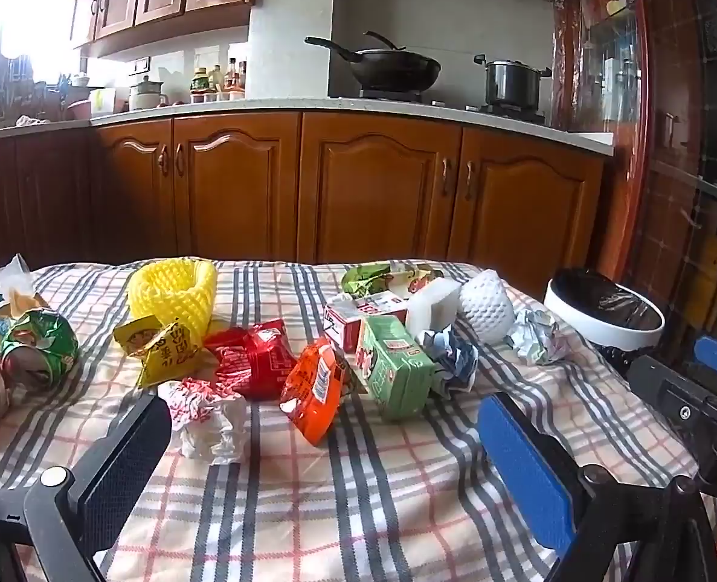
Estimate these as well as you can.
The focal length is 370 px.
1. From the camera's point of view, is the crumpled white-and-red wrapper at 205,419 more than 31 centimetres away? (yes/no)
no
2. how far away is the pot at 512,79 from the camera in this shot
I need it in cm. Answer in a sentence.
The camera's distance to the pot at 512,79 comes out to 92.3 centimetres.
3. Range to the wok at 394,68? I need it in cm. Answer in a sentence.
The depth of the wok at 394,68 is 96.3 centimetres.
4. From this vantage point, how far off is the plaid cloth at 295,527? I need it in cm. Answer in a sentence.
The picture puts the plaid cloth at 295,527 at a depth of 15.2 centimetres.
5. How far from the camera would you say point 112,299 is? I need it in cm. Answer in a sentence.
Point 112,299 lies at roughly 34.0 centimetres from the camera.
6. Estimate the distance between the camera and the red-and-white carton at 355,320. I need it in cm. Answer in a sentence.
The red-and-white carton at 355,320 appears at a camera distance of 30.2 centimetres.
